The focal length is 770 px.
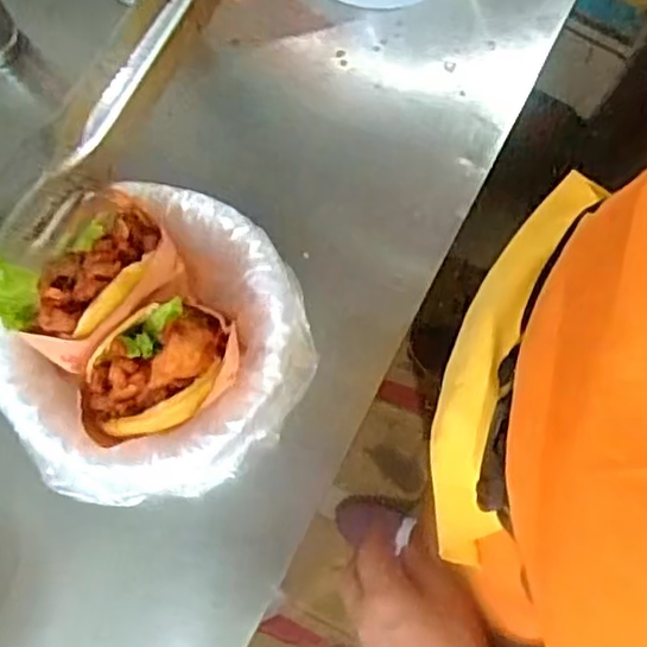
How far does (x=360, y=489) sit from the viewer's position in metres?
1.281

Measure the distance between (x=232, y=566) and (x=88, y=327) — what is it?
56.9 cm

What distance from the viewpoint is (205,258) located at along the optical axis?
48.1cm

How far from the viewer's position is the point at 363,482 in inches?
50.61

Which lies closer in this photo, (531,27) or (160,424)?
(160,424)

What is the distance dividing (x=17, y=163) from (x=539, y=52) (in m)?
0.418

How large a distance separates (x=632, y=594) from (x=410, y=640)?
9.89 inches

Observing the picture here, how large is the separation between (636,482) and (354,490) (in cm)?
106.9

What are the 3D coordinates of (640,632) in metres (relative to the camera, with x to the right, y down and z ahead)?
(0.096, 0.093, 0.227)

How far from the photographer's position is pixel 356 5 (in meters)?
0.601

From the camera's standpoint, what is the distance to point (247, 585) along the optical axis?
910 mm

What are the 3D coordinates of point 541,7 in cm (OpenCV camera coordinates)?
(17.2, -24.8, 61.3)

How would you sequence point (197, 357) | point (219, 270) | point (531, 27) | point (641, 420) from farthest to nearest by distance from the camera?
1. point (531, 27)
2. point (219, 270)
3. point (197, 357)
4. point (641, 420)

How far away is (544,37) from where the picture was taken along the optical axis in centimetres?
60.8

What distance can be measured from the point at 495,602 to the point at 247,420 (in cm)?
17.8

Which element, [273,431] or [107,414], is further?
[273,431]

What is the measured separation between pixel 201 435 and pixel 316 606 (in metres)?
0.913

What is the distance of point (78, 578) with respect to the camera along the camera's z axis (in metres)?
0.861

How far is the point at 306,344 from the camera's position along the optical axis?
488mm

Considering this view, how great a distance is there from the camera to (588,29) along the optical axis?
86.2cm

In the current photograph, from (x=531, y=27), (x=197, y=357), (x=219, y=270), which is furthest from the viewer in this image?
(x=531, y=27)

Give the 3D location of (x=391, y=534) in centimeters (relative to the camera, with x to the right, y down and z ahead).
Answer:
(11.1, 34.9, 125.0)

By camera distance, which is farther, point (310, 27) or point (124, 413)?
point (310, 27)
